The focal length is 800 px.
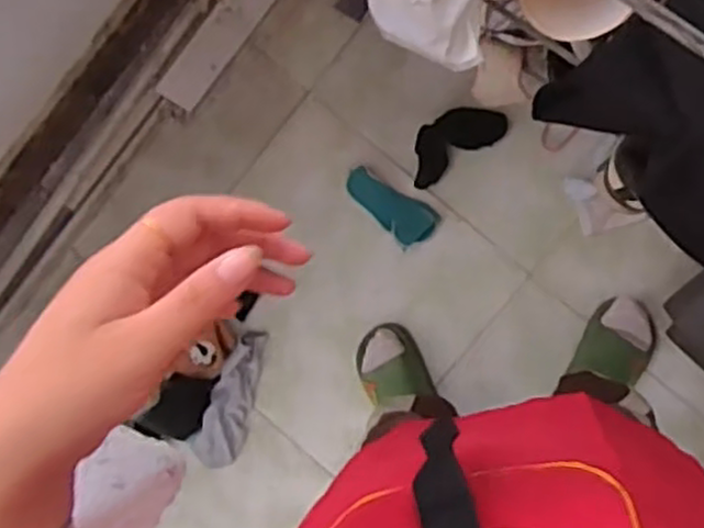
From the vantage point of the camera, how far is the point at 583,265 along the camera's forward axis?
131.0 centimetres

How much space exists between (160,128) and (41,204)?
24.5cm

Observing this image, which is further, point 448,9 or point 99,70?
point 99,70

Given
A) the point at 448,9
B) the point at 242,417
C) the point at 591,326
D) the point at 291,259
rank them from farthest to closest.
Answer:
the point at 242,417 > the point at 591,326 > the point at 448,9 > the point at 291,259

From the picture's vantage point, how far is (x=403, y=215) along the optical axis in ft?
4.532

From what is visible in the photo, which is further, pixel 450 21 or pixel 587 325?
pixel 587 325

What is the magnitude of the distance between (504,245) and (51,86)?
0.791 meters

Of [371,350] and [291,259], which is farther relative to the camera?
[371,350]

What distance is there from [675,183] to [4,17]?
95.7 centimetres

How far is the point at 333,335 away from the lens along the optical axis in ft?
4.665

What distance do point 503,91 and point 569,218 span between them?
346 mm

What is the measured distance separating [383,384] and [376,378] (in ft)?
0.057

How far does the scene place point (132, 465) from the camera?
0.740m

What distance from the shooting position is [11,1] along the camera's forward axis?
1.176m

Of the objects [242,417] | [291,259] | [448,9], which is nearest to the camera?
[291,259]

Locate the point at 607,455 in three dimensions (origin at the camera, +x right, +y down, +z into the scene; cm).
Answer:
(18.6, 13.8, 56.7)

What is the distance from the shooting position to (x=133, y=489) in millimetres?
704

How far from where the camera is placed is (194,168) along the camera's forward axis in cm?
149.9

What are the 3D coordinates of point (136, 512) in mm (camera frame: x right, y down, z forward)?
(-183, 213, 714)

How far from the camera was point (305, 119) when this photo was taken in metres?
1.428

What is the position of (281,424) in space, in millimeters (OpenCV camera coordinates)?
(-121, 286, 1451)

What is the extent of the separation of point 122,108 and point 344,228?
1.453 feet

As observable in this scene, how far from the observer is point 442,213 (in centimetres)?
137.5
